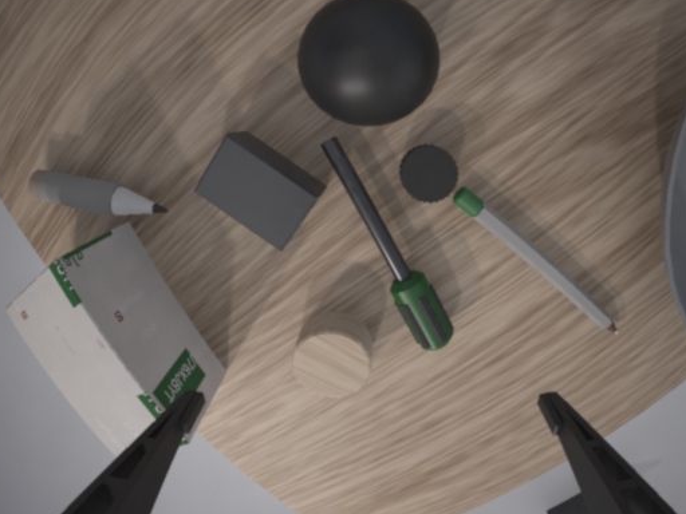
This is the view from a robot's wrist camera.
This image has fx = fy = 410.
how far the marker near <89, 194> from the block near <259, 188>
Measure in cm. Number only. 10.3
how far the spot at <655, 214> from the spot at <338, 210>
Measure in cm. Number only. 18.0
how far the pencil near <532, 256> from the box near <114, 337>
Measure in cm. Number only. 20.5
